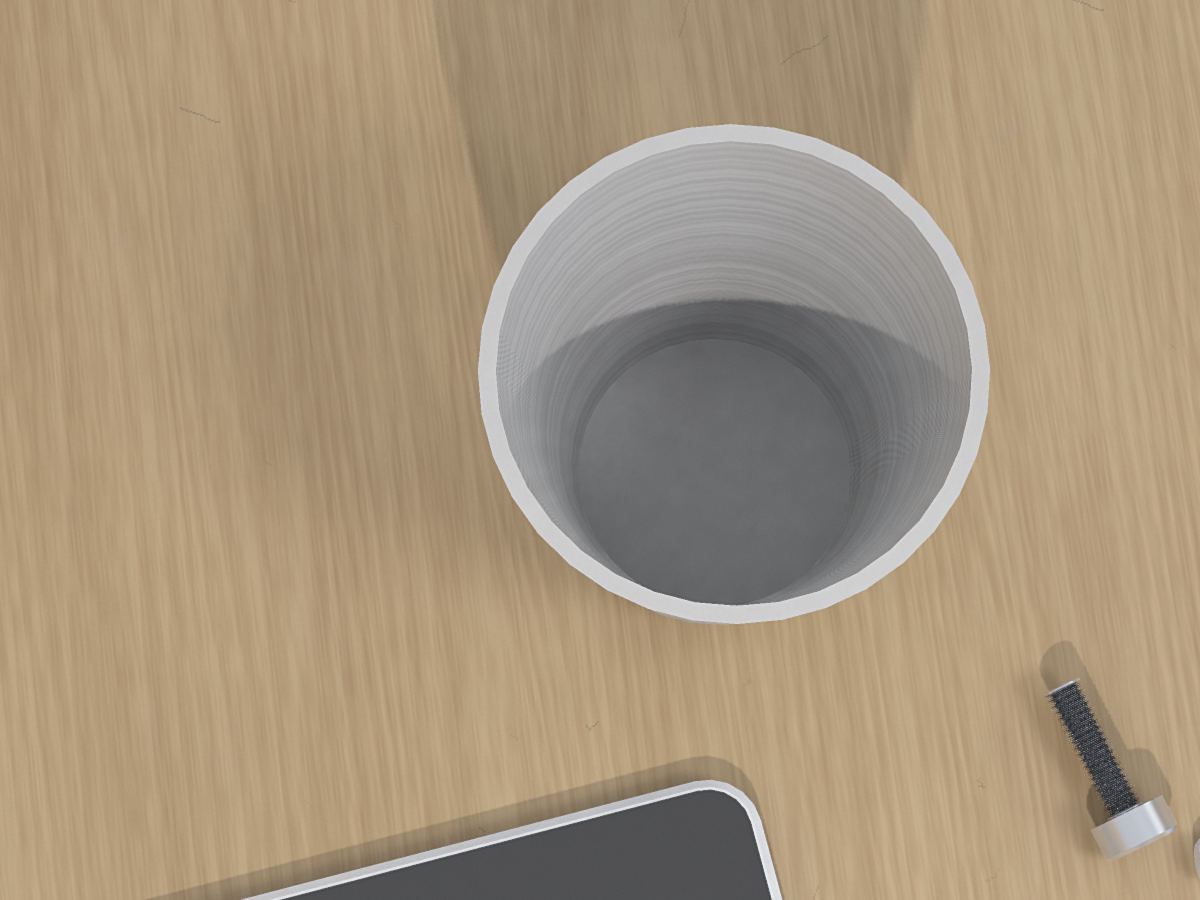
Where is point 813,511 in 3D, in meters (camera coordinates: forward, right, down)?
(0.578, 0.042, 0.012)

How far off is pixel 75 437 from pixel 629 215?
135 millimetres

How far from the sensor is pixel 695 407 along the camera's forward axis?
0.582 metres

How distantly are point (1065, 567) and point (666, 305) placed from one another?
0.096 metres

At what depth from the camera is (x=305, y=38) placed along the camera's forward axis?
60.1 centimetres

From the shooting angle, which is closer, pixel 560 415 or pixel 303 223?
pixel 560 415

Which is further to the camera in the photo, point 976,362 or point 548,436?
point 548,436

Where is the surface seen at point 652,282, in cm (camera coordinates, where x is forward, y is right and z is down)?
(55.0, 1.0, -3.1)

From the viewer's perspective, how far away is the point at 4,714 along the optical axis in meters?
0.575

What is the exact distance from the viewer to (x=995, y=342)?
1.931 feet

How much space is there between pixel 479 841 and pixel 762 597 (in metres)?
0.073

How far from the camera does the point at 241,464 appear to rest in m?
0.584

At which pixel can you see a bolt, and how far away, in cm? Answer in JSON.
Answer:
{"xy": [1127, 813], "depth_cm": 55.5}

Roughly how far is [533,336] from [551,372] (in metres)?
0.022

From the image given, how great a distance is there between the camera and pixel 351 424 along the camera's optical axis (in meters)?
0.586

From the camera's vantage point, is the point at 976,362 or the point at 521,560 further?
the point at 521,560

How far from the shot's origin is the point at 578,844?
561 millimetres

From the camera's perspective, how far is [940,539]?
0.581m
